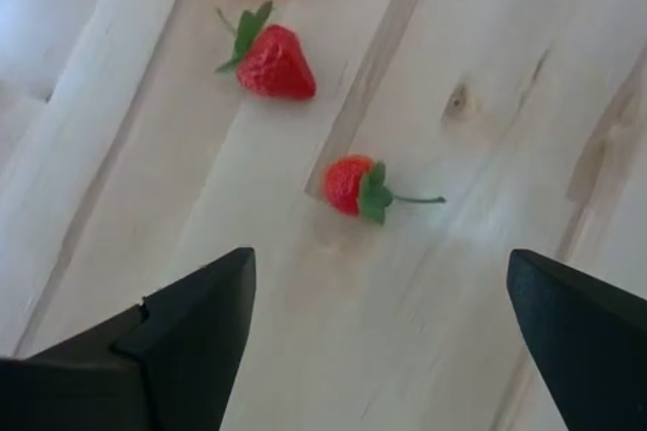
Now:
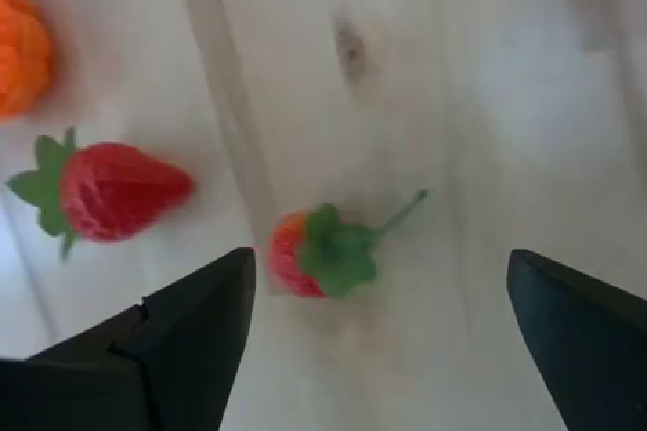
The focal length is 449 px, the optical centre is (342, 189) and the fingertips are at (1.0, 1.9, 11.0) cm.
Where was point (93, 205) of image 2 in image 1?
[269, 62]
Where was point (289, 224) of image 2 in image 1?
[361, 158]
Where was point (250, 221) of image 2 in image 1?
[326, 140]
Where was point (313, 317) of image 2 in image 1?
[318, 226]
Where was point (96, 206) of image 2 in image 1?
[270, 64]
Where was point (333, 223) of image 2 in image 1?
[382, 176]
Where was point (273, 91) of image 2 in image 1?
[400, 84]
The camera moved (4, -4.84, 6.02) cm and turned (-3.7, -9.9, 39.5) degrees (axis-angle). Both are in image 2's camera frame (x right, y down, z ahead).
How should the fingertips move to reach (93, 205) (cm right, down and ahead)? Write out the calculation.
Match in image 1: (269, 62)
Lens distortion: small
Without the rotation = (269, 62) rotated by (3.7, 9.9, -39.5) degrees = (268, 86)
Parallax in x = 268 - 93 = 175 px
Pixels from centre = 268 - 342 = -74 px
Depth = (focal length · move right - pixels from centre · move ahead) / parallax = (449 · 4 - (-74) · 6.02) / 175 = (1796 - (-445.48)) / 175 = 2241.48 / 175 = 12.8 cm
Right of the camera = (x - centre x) · depth / focal length = (93 - 342) · 12.8 / 449 = -7.1 cm
Down from the camera = (y - centre y) · depth / focal length = (205 - 189) · 12.8 / 449 = 0.5 cm
Offset = (right, down, depth) - fingertips = (-7.1, 0.5, 12.8) - (1.0, 1.9, 11.0) = (-8.1, -1.4, 1.8) cm
Is that point where the fingertips would close? no
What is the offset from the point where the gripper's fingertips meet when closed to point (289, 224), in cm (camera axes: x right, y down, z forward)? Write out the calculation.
Match in image 1: (361, 158)
Lens distortion: small
Without the rotation = (361, 158) rotated by (3.7, 9.9, -39.5) degrees = (400, 99)
Parallax in y = 99 - 224 = -125 px
Pixels from centre = 99 - 189 = -90 px
Depth = (focal length · move down - pixels from centre · move ahead) / parallax = (449 · (-4.84) - (-90) · 6.02) / (-125) = (-2173.16 - (-541.8)) / (-125) = -1631.36 / (-125) = 13.1 cm
Right of the camera = (x - centre x) · depth / focal length = (289 - 342) · 13.1 / 449 = -1.5 cm
Down from the camera = (y - centre y) · depth / focal length = (224 - 189) · 13.1 / 449 = 1.0 cm
Offset = (right, down, depth) - fingertips = (-1.5, 1.0, 13.1) - (1.0, 1.9, 11.0) = (-2.5, -0.9, 2.1) cm
Is that point where the fingertips would close? no
